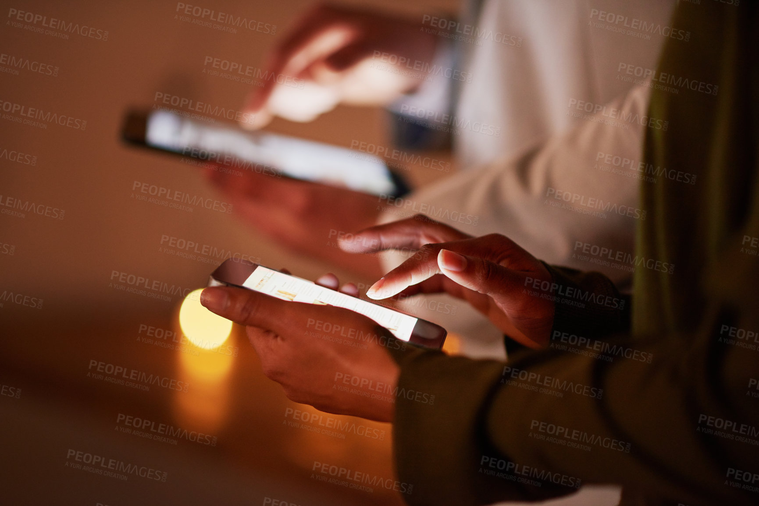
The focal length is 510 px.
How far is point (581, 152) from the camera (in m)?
0.205
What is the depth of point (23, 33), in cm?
31.5
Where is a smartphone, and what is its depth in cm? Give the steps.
Location: (260, 152)
Edges: (124, 123), (406, 184)
Span in the image = sqrt((406 - 124)^2 + (184 - 123)^2) = 289 px
Actual span: about 16.0 cm
Depth = focal length * actual span / span in the image = 510 * 16.0 / 289 = 28.2 cm
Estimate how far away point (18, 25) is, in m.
0.310
